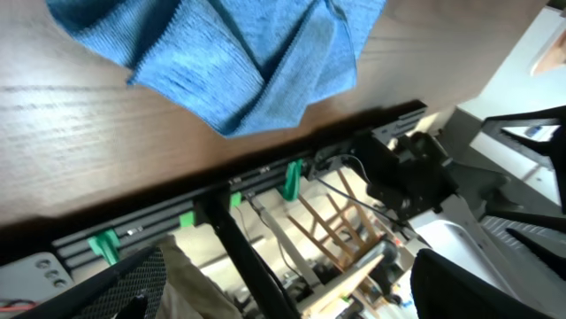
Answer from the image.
Q: The blue cloth located at (244, 58) is the target. How far do I shift sideways and vertically to align (cm)? Reply in plain English.
A: Aligning the claw with the blue cloth located at (244, 58) in the gripper frame takes 3.3 cm left and 4.3 cm up.
Q: tcp to the blue cloth located at (244, 58) along the approach axis, how far
In cm, please. Reply in plain English.
A: Looking down the gripper's axis, the fingertips are behind the blue cloth located at (244, 58) by 17.4 cm.
